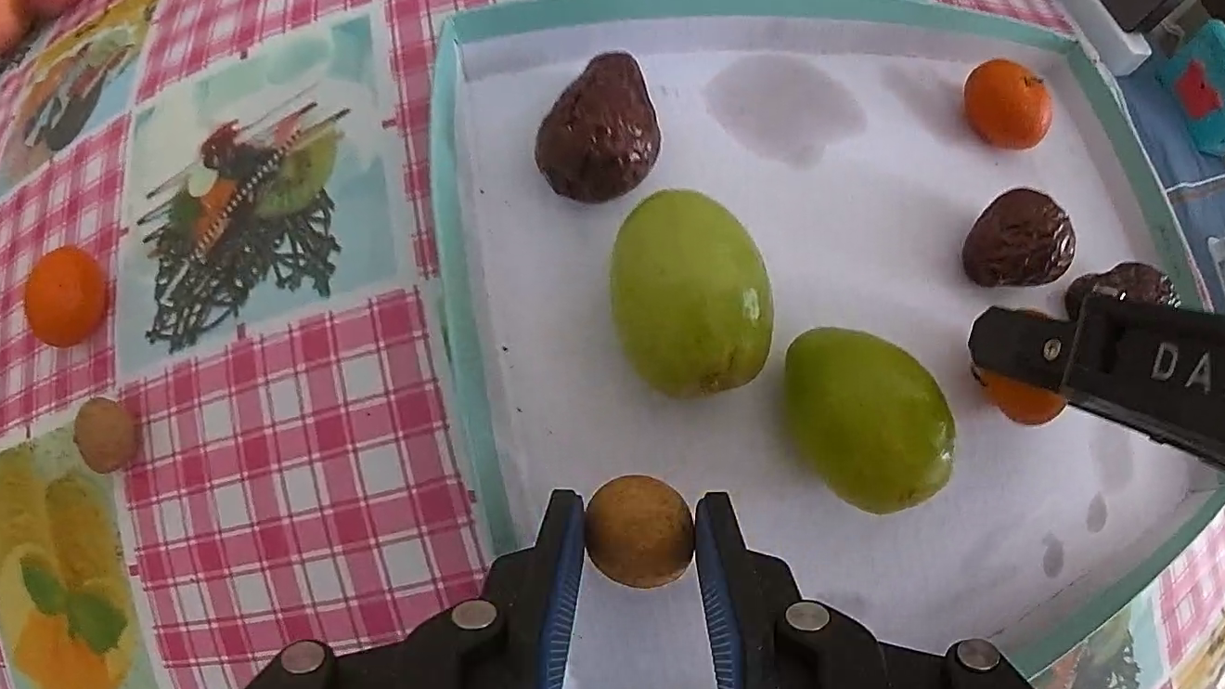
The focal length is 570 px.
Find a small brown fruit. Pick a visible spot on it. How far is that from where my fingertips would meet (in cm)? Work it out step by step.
Where the fingertips would meet: pixel (630, 505), depth: about 13.1 cm
Small brown fruit: pixel (639, 532), depth: about 11.3 cm
Forward = object depth - fingertip depth = 11.3 - 13.1 = -1.8 cm
Right of the fingertips: about 0.2 cm
Down from the fingertips: about 0.1 cm
Total distance = sqrt(forward^2 + right^2 + down^2) = sqrt((-1.8)^2 + 0.2^2 + 0.1^2) = 1.8 cm
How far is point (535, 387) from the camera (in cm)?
14.6
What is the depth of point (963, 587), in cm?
14.4
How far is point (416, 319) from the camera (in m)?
0.150
